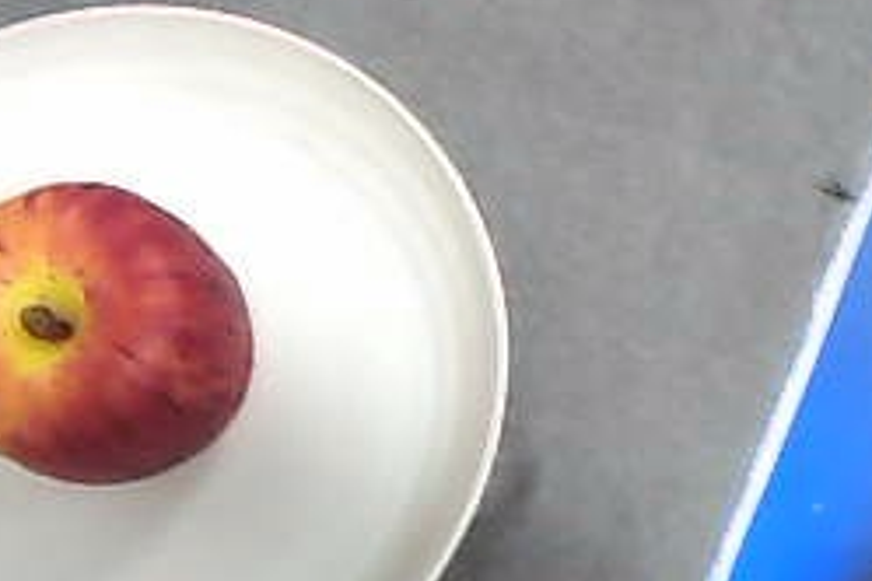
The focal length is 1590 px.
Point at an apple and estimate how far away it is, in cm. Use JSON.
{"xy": [85, 330], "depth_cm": 34.9}
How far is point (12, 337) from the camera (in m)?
0.347
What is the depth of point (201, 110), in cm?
42.5
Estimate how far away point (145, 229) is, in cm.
36.4
